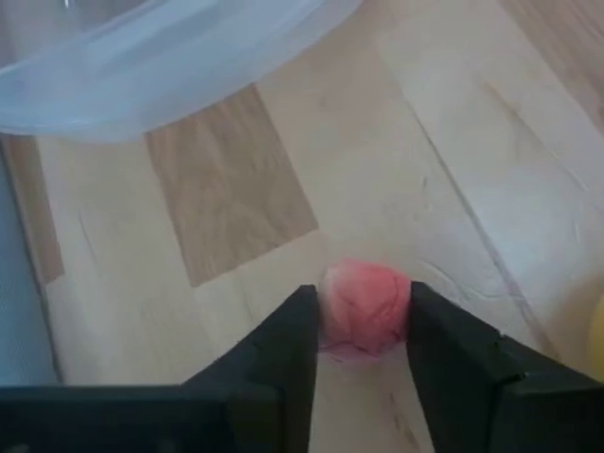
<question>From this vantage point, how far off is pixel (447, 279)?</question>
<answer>Around 11.6 centimetres.</answer>
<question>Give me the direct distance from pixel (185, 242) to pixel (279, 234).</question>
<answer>About 3.3 centimetres, straight-line.</answer>
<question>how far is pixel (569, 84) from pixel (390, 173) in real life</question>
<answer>Straight line: 6.1 centimetres.</answer>
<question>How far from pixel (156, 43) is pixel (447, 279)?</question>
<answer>Close to 10.6 centimetres.</answer>
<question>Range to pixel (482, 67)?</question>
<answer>That's 13.0 centimetres.</answer>
